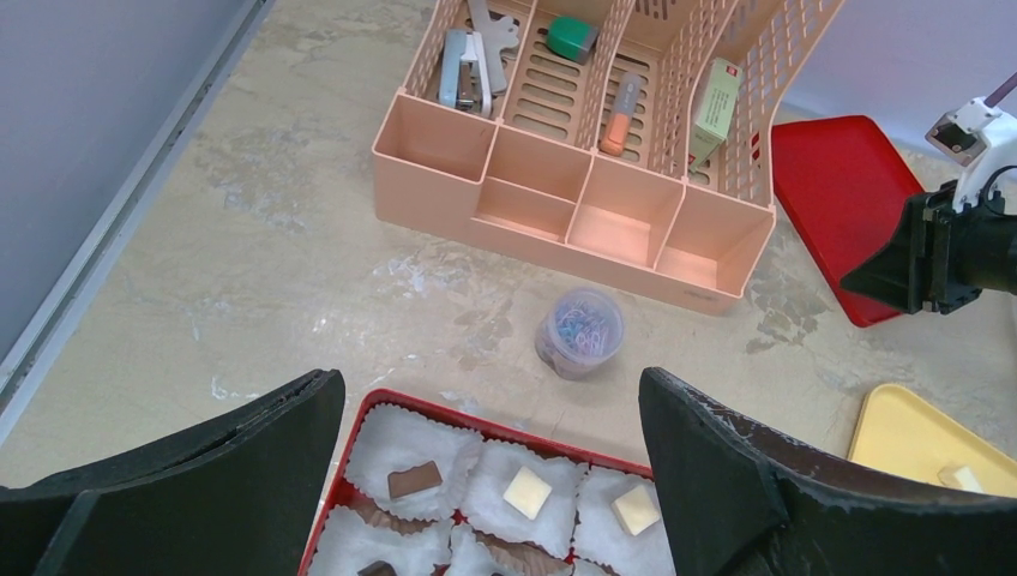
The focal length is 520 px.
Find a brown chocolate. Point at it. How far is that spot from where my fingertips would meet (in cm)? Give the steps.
Where the fingertips would meet: at (489, 380), depth ≈ 14.8 cm
Brown chocolate: at (411, 480), depth ≈ 34.5 cm
Ahead = object depth - fingertip depth = 34.5 - 14.8 = 19.7 cm
Right of the fingertips ≈ -6.2 cm
Down from the fingertips ≈ 10.1 cm
Total distance = √(ahead² + right² + down²) = √(19.7² + (-6.2)² + 10.1²) = 23.0 cm
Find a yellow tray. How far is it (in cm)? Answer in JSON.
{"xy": [913, 441], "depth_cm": 46.5}
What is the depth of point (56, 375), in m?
0.35
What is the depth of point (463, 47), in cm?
51.5
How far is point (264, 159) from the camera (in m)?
0.45
